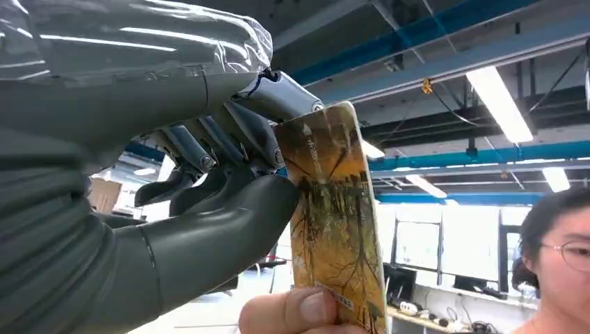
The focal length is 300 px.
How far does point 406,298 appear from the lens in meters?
1.998
